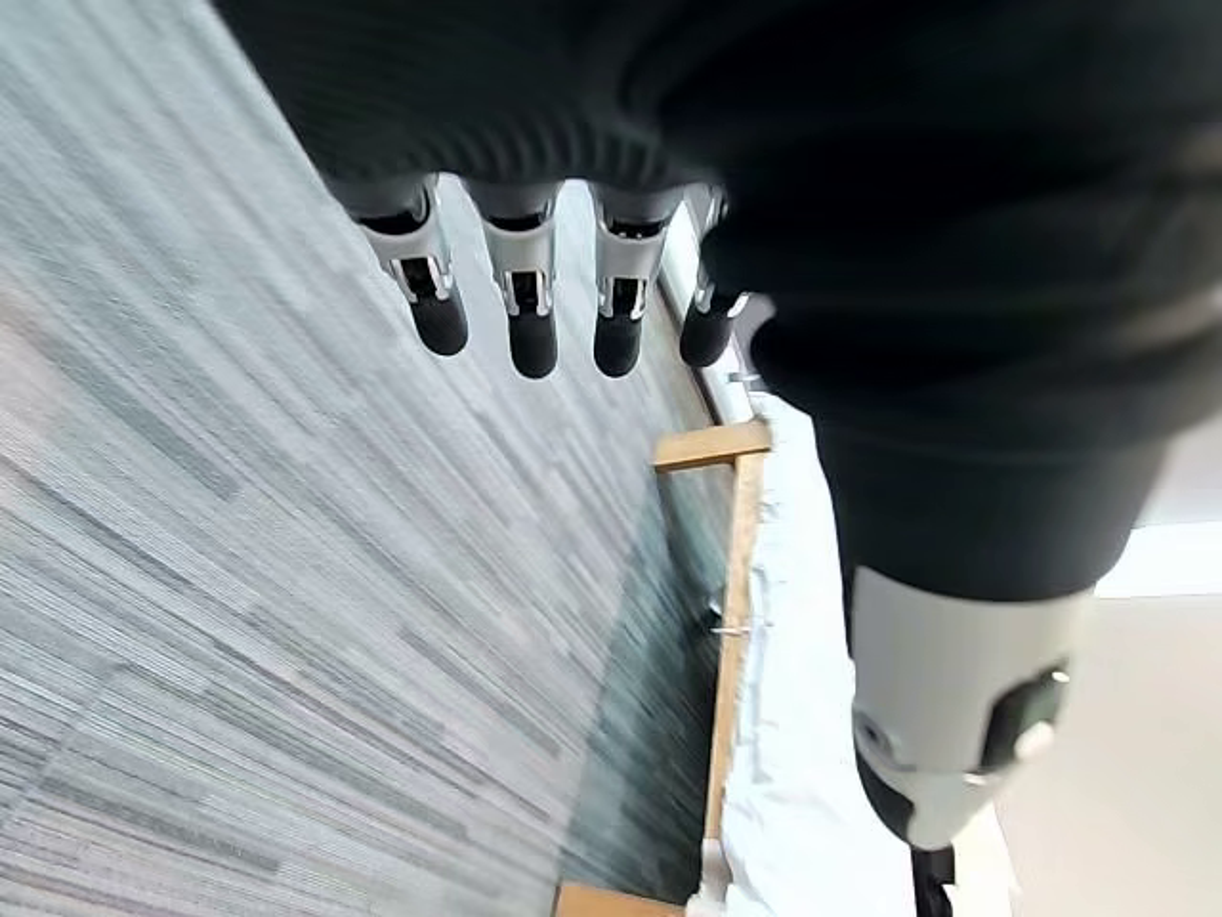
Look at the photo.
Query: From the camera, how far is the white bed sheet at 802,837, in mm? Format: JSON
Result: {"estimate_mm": 930}
